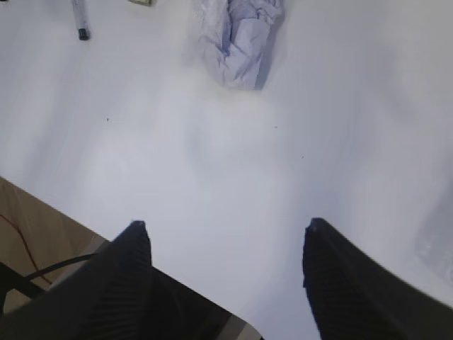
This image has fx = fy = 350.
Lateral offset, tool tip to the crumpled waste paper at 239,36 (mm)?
15 right

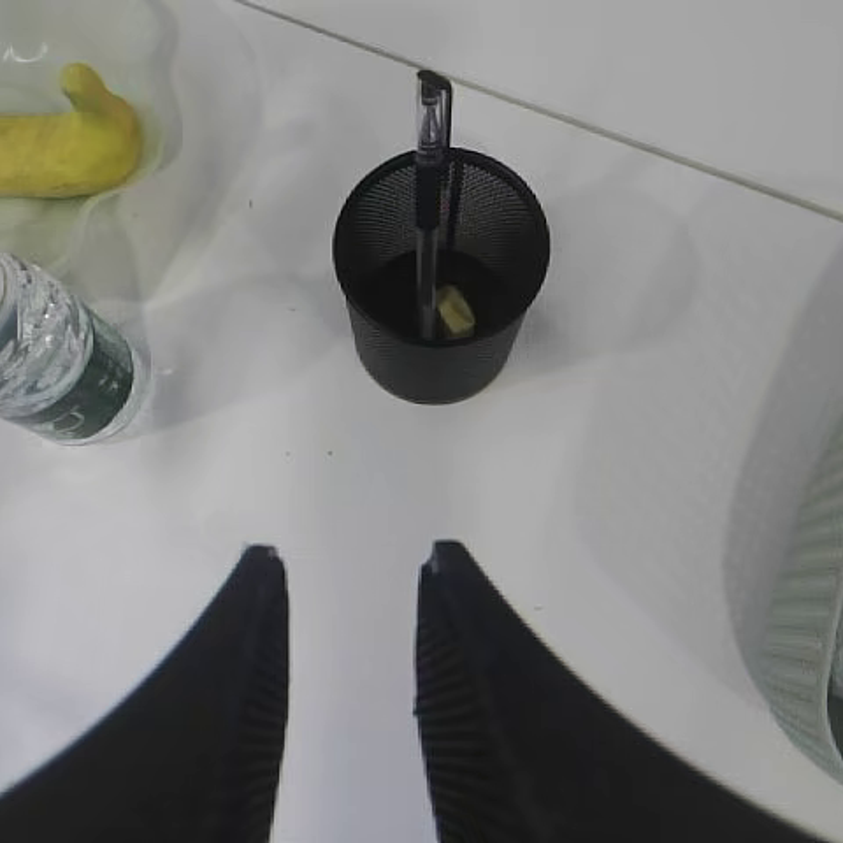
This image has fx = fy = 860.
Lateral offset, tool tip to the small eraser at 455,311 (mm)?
55 right

